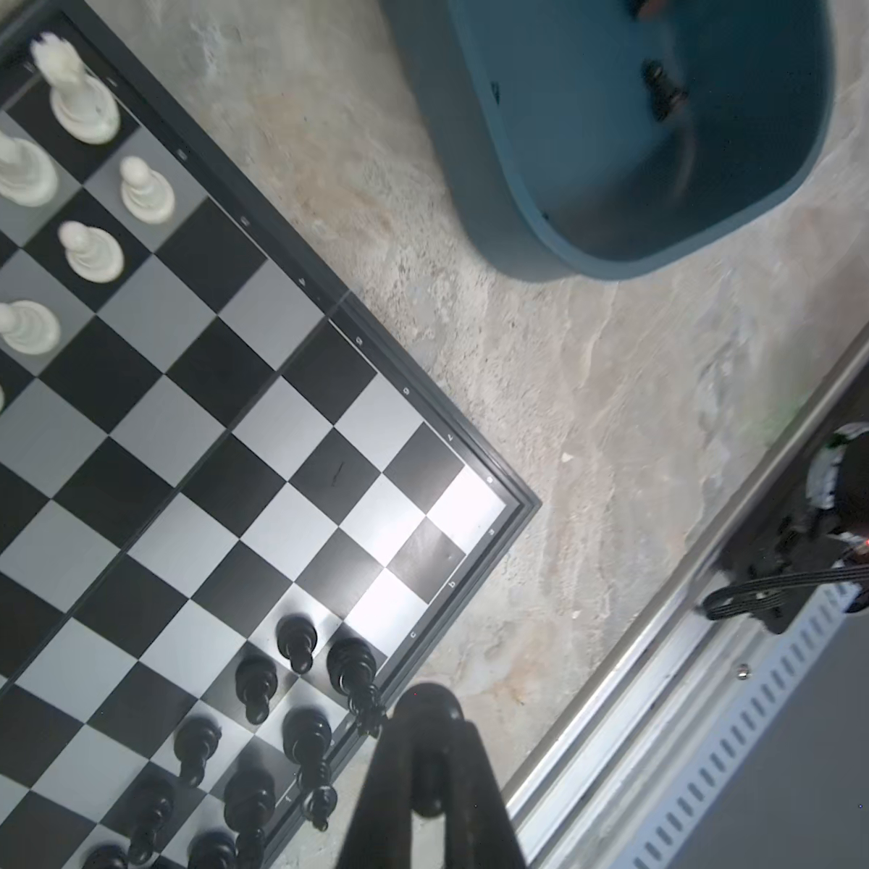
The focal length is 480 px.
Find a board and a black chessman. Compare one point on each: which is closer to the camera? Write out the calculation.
Board: pixel (223, 468), depth ≈ 18.5 cm
Black chessman: pixel (349, 656), depth ≈ 20.7 cm
Compare the depths: 18.5 < 20.7
Closer: board
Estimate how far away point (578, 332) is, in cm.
25.4
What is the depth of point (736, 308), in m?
0.287
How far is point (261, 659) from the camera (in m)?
0.198
